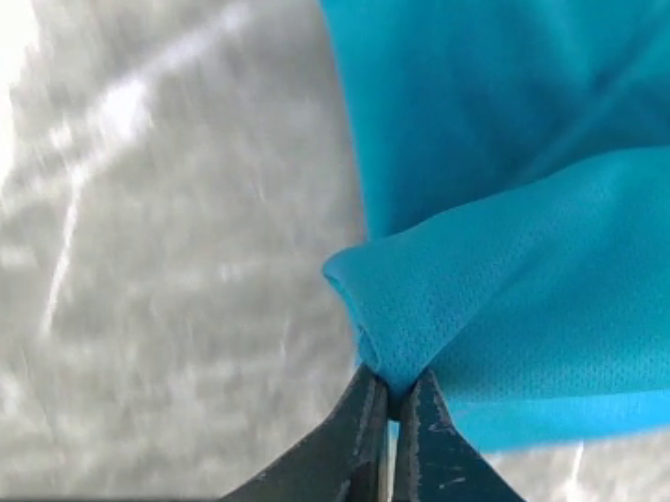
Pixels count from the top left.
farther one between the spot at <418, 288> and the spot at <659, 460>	The spot at <659, 460>
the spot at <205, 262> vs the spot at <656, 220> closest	The spot at <656, 220>
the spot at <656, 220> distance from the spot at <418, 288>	0.055 m
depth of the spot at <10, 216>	0.209 m
